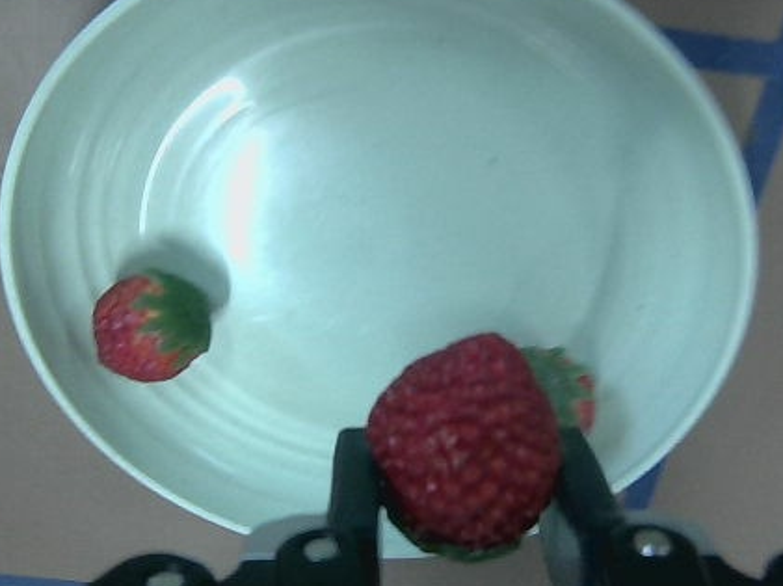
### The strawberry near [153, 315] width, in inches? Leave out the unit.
1.2

